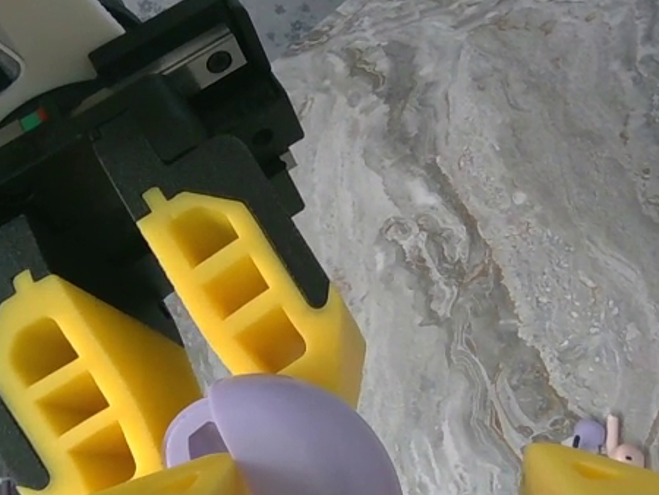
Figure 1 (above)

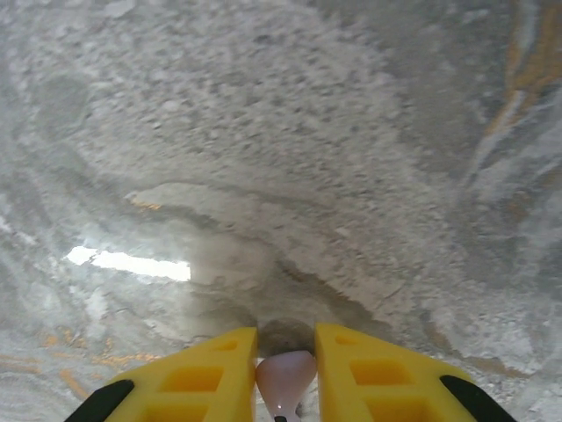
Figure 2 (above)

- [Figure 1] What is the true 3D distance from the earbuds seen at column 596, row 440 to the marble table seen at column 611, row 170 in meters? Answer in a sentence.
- Measured in 3D, the distance from the earbuds seen at column 596, row 440 to the marble table seen at column 611, row 170 is 0.182 m.
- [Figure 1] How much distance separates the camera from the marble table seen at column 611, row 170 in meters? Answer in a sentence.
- The marble table seen at column 611, row 170 appears at a camera distance of 0.377 m.
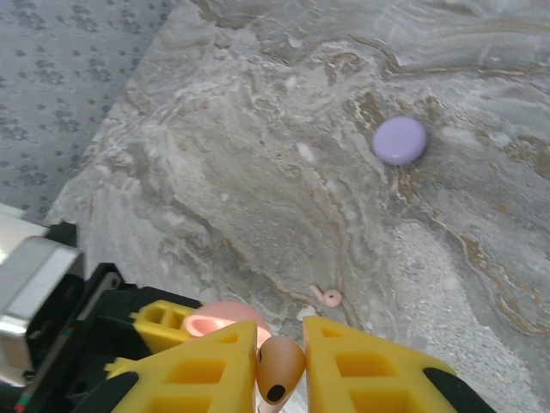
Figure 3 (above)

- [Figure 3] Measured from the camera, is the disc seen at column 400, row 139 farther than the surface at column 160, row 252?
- No.
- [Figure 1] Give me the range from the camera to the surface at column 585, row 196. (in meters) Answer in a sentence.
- Judging by eye, the surface at column 585, row 196 is 0.378 m from the camera.
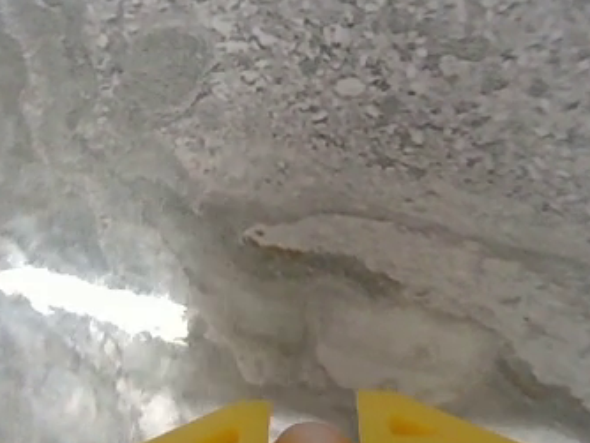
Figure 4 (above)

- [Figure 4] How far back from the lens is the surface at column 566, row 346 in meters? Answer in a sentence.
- The surface at column 566, row 346 appears at a camera distance of 0.096 m.
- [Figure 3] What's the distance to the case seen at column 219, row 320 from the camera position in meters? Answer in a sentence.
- The camera's distance to the case seen at column 219, row 320 comes out to 0.177 m.
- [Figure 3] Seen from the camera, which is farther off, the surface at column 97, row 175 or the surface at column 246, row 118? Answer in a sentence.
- In terms of distance to the camera, between the surface at column 97, row 175 and the surface at column 246, row 118 the larger belongs to the surface at column 97, row 175.
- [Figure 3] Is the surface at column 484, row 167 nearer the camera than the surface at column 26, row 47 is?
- Yes.
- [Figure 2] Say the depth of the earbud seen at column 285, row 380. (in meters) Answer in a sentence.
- The estimated depth of the earbud seen at column 285, row 380 from the camera is 0.089 m.
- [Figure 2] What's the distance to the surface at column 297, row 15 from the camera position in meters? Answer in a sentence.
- The camera is separated from the surface at column 297, row 15 by 0.068 m.
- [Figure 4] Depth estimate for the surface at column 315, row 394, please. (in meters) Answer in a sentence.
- The scene depth at the surface at column 315, row 394 is 0.102 m.
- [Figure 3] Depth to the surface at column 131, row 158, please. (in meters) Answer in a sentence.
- Looking through the camera, the surface at column 131, row 158 is about 0.539 m away.
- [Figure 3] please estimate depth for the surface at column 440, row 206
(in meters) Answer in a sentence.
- Along the camera's viewing axis, the surface at column 440, row 206 is 0.297 m out.
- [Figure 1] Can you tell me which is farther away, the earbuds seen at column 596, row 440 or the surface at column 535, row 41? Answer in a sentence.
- Depth comparison of the earbuds seen at column 596, row 440 and the surface at column 535, row 41: the farther is the surface at column 535, row 41.
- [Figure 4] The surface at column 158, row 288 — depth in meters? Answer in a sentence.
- The surface at column 158, row 288 is at a depth of 0.098 m.
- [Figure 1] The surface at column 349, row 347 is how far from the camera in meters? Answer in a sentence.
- The distance from the camera to the surface at column 349, row 347 is 0.114 m.
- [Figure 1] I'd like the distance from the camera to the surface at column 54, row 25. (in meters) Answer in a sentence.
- The surface at column 54, row 25 has a depth from the camera of 0.120 m.
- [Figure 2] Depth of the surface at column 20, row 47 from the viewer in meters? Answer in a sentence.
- The depth of the surface at column 20, row 47 is 0.070 m.
